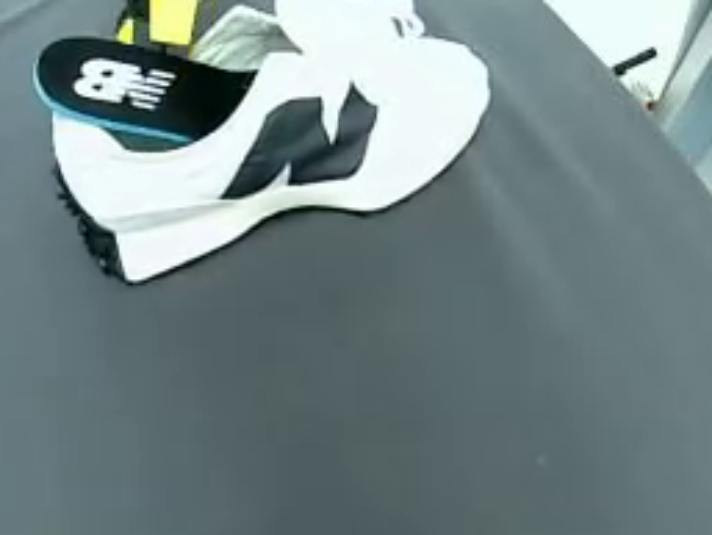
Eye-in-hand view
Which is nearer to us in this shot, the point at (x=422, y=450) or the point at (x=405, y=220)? the point at (x=422, y=450)
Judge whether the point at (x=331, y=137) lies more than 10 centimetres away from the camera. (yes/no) yes
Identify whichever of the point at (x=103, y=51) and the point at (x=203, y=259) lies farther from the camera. the point at (x=203, y=259)
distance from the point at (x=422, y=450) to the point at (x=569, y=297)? 14.3 centimetres
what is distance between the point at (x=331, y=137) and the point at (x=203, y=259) 10.6 centimetres
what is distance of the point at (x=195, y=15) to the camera 29.2 centimetres
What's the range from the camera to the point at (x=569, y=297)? 36.0 centimetres
